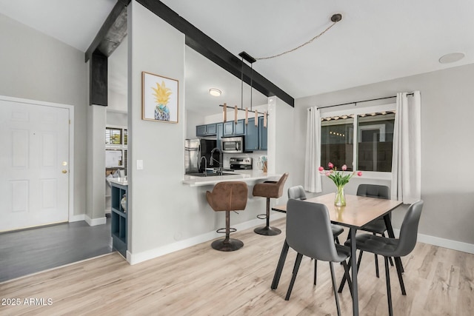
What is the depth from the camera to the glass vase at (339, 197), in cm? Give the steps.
Opposite edges: (340, 185), (340, 206)
Real span across the line of sight ~ 21.5 cm
Apparent span = 206 - 185 = 21 px
Focal length ~ 240 px
Distance from the camera = focal length * real span / apparent span = 240 * 21.5 / 21 = 245.7 cm
